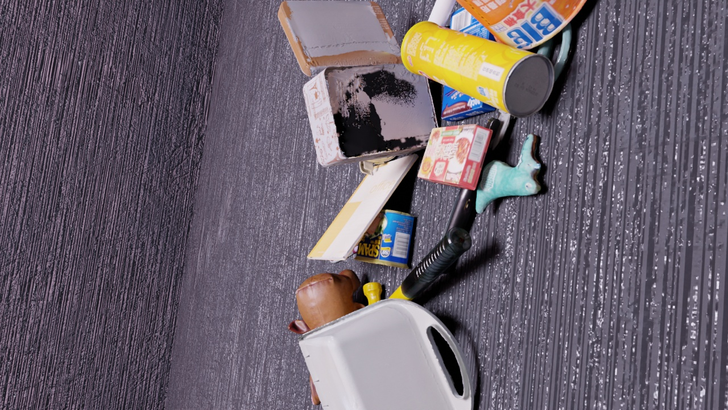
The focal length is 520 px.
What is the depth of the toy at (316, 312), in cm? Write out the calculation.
Endpoints: (360, 282), (310, 390)
Real span: about 19.5 cm
Span in the image = sqrt((360 - 310)^2 + (390 - 282)^2) = 119 px
Depth = focal length * real span / span in the image = 520 * 19.5 / 119 = 85.2 cm
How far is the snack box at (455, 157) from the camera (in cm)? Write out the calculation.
Endpoints: (468, 124), (449, 185)
Real span: about 8.4 cm
Span in the image = sqrt((468 - 449)^2 + (185 - 124)^2) = 64 px
Depth = focal length * real span / span in the image = 520 * 8.4 / 64 = 68.2 cm
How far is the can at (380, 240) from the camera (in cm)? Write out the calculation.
Endpoints: (354, 249), (409, 257)
Real span: about 8.7 cm
Span in the image = sqrt((409 - 354)^2 + (257 - 249)^2) = 56 px
Depth = focal length * real span / span in the image = 520 * 8.7 / 56 = 80.8 cm
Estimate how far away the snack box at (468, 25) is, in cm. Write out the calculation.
Endpoints: (462, 7), (462, 119)
Real span: about 15.2 cm
Span in the image = 119 - 7 = 112 px
Depth = focal length * real span / span in the image = 520 * 15.2 / 112 = 70.6 cm
